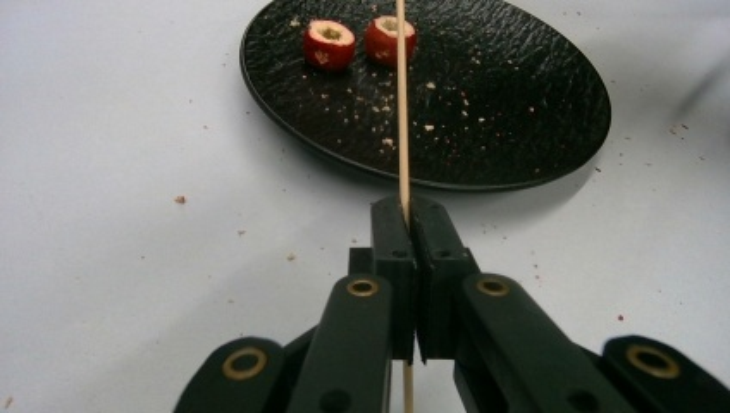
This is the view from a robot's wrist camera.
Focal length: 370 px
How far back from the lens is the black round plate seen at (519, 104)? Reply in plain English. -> Judging by eye, the black round plate seen at (519, 104) is 8.4 in from the camera.
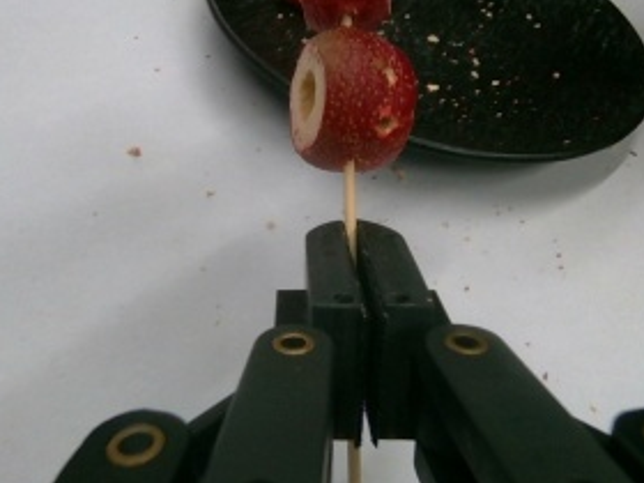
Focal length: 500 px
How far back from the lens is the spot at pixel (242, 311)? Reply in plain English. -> Judging by eye, the spot at pixel (242, 311) is 5.7 in from the camera.
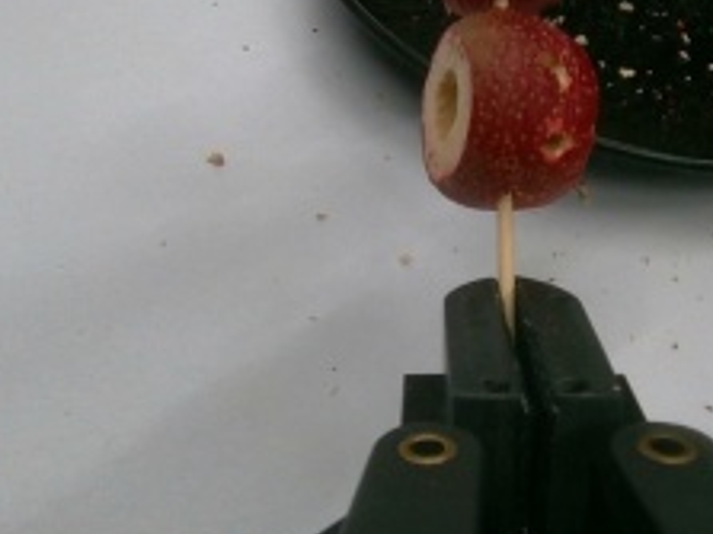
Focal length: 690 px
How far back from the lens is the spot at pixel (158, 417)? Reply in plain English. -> Judging by eye, the spot at pixel (158, 417) is 5.5 in from the camera.
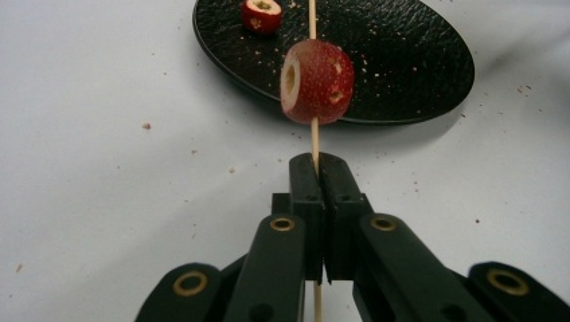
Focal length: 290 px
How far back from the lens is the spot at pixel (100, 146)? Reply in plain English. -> Judging by eye, the spot at pixel (100, 146) is 5.9 in from the camera.
